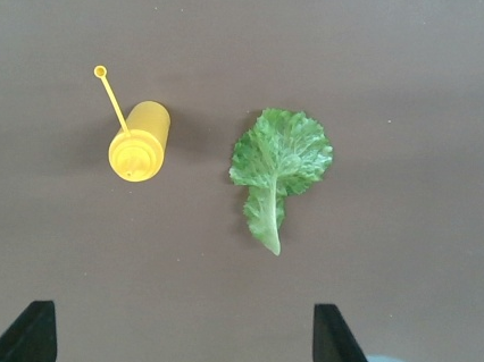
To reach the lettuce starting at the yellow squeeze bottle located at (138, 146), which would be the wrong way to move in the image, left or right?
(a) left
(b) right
a
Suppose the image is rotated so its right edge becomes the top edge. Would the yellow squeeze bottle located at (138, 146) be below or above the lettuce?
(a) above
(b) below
b
